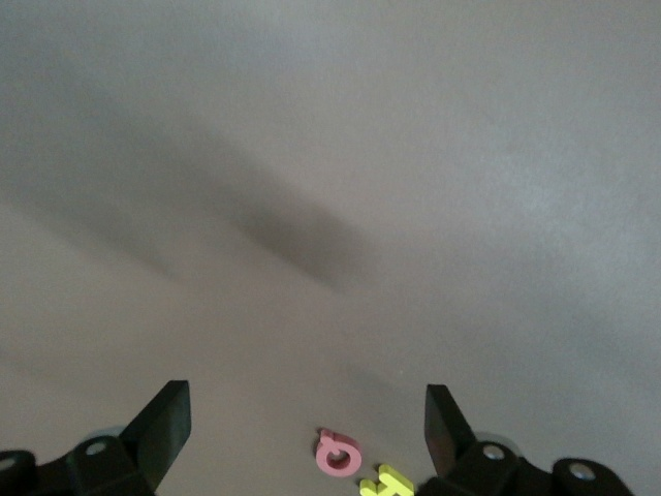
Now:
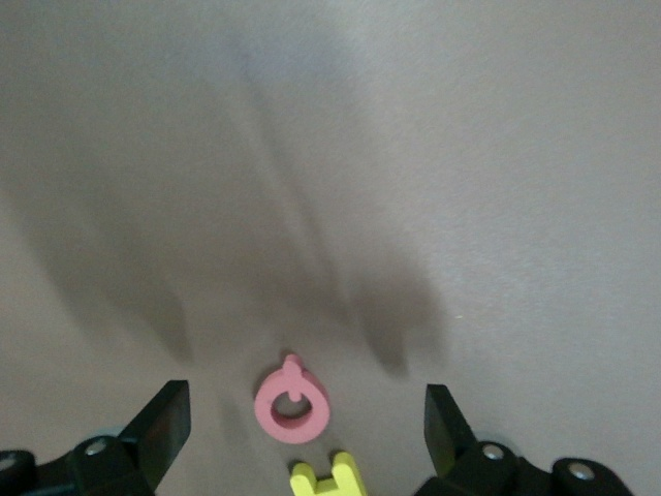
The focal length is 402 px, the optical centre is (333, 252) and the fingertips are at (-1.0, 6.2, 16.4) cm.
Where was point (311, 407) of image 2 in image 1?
[348, 454]
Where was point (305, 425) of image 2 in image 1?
[350, 464]
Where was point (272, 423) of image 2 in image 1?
[331, 469]
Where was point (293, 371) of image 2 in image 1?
[327, 440]
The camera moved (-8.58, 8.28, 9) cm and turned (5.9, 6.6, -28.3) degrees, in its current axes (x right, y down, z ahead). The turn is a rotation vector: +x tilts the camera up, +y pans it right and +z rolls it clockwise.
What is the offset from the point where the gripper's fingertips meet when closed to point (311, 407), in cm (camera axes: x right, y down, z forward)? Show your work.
Same point in image 1: (348, 454)
Lens distortion: small
Without the rotation = (348, 454) rotated by (-5.9, -6.6, 28.3) degrees = (187, 481)
Disparity in x = 187 - 311 = -124 px
Pixels from centre = 187 - 333 = -146 px
Depth = (focal length · move right - pixels from centre · move ahead) / disparity = (402 · (-8.58) - (-146) · 9) / (-124) = (-3449.16 - (-1314)) / (-124) = -2135.16 / (-124) = 17.2 cm
Right of the camera = (x - centre x) · depth / focal length = (311 - 333) · 17.2 / 402 = -0.9 cm
Down from the camera = (y - centre y) · depth / focal length = (407 - 252) · 17.2 / 402 = 6.6 cm
From the fingertips = (right, down, depth) - fingertips = (-0.9, 6.6, 17.2) - (-1.0, 6.2, 16.4) = (0.1, 0.4, 0.8) cm
Between the fingers? maybe
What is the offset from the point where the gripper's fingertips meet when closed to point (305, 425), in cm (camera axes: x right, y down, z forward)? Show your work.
Same point in image 1: (350, 464)
Lens distortion: small
Without the rotation = (350, 464) rotated by (-5.9, -6.6, 28.3) degrees = (184, 492)
Disparity in x = 184 - 305 = -121 px
Pixels from centre = 184 - 333 = -149 px
Depth = (focal length · move right - pixels from centre · move ahead) / disparity = (402 · (-8.58) - (-149) · 9) / (-121) = (-3449.16 - (-1341)) / (-121) = -2108.16 / (-121) = 17.4 cm
Right of the camera = (x - centre x) · depth / focal length = (305 - 333) · 17.4 / 402 = -1.2 cm
Down from the camera = (y - centre y) · depth / focal length = (425 - 252) · 17.4 / 402 = 7.5 cm
From the fingertips = (right, down, depth) - fingertips = (-1.2, 7.5, 17.4) - (-1.0, 6.2, 16.4) = (-0.2, 1.3, 1.0) cm
Between the fingers? maybe
